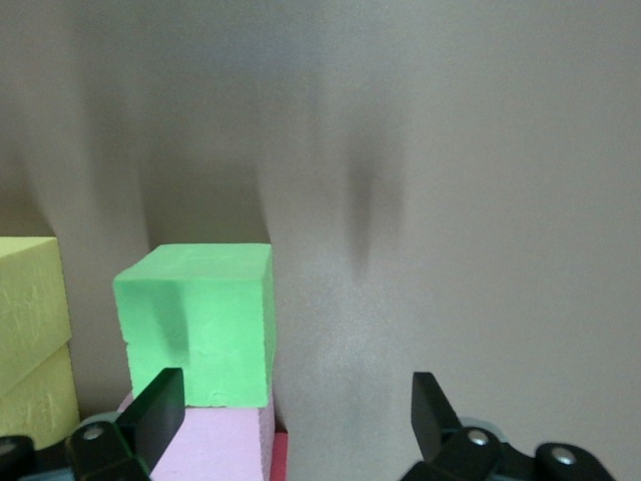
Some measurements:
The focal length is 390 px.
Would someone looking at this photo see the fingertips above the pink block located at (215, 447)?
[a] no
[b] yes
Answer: b
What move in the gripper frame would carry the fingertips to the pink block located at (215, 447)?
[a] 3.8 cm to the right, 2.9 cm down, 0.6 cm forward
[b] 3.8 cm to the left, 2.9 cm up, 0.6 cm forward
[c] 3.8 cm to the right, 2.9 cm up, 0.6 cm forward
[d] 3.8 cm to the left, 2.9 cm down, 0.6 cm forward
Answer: d
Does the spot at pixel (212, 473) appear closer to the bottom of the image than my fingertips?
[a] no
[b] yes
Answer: b
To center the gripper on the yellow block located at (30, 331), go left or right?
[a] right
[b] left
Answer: b
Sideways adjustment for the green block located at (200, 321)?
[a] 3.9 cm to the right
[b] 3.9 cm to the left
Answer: b
